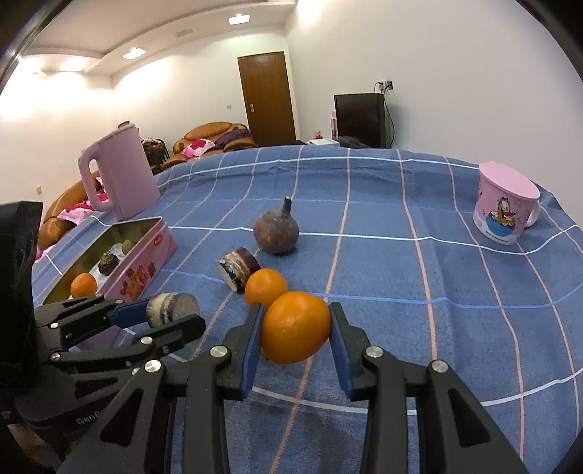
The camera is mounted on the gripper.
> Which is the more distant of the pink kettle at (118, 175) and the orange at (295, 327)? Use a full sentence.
Of the pair the pink kettle at (118, 175) and the orange at (295, 327), the one farther out is the pink kettle.
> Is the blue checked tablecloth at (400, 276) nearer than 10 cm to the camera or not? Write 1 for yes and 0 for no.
0
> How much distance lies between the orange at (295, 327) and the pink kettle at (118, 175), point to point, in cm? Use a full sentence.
Between the orange at (295, 327) and the pink kettle at (118, 175), the distance is 52.9 cm.
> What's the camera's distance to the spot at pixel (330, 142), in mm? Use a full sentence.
The spot at pixel (330, 142) sits 1993 mm from the camera.
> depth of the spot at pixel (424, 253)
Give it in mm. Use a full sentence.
The spot at pixel (424, 253) sits 205 mm from the camera.
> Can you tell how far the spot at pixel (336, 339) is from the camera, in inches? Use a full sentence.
The z-distance from the camera to the spot at pixel (336, 339) is 3.6 in.
